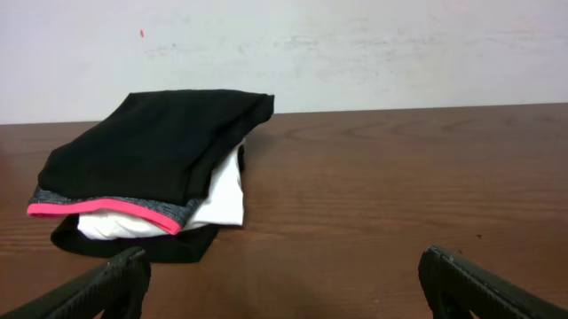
jaw tips to the white fabric seen at (105, 225) forward along the approach axis ... 15.7 cm
sideways offset of the white fabric seen at (105, 225) from fingertips ... 18.1 cm to the left
